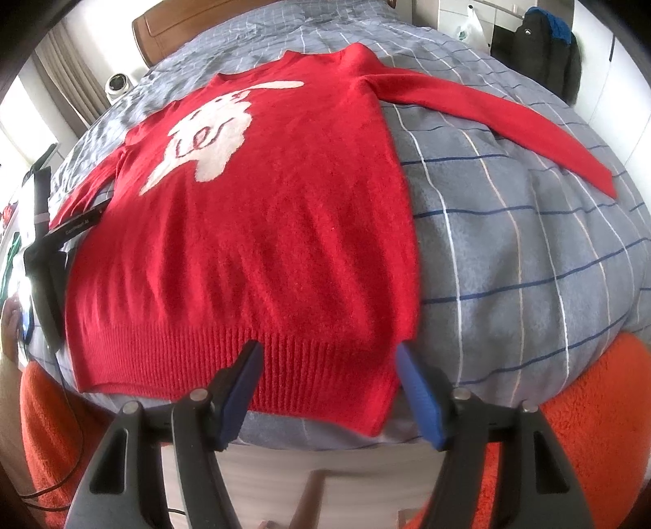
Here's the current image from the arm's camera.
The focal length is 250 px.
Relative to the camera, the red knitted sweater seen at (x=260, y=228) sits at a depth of fifteen centimetres.
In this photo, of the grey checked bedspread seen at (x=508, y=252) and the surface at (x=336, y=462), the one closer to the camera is the grey checked bedspread seen at (x=508, y=252).
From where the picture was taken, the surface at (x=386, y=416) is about thirteen centimetres away.
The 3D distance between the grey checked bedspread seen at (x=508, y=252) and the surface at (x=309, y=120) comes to nineteen centimetres.
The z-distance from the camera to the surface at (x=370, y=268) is fourteen centimetres.
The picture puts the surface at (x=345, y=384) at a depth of thirteen centimetres.
